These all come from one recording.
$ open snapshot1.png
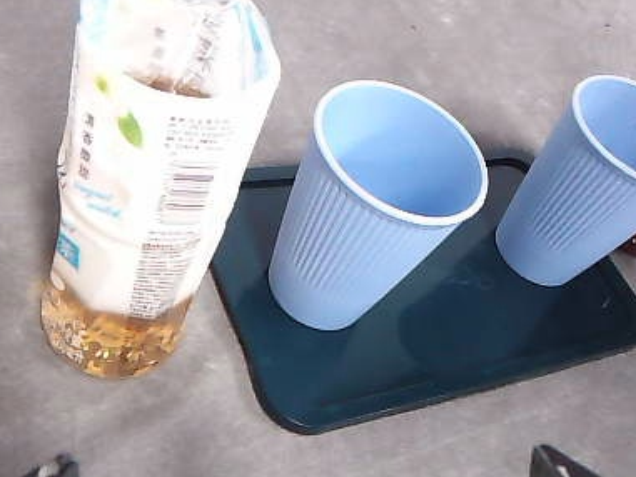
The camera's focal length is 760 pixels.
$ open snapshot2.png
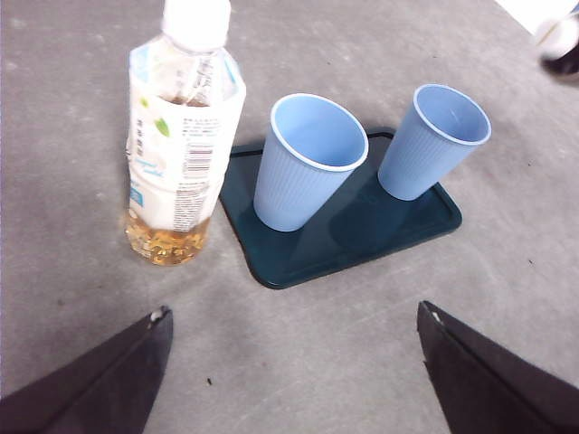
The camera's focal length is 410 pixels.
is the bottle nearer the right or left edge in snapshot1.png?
Left.
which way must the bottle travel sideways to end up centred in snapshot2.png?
Right.
